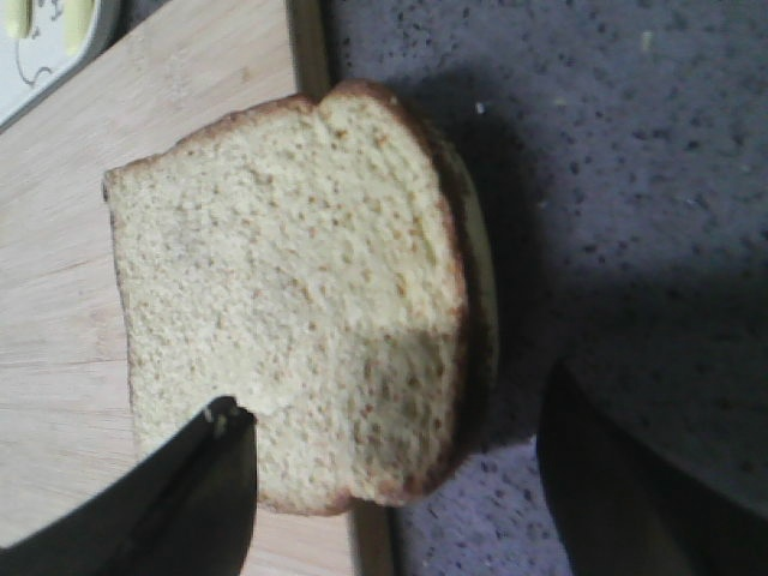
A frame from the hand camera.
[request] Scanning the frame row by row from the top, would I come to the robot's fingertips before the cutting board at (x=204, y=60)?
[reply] No.
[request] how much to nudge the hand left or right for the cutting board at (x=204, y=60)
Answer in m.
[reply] It's 0.066m left.
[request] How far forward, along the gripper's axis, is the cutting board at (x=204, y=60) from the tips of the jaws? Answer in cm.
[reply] Still 12.6cm.
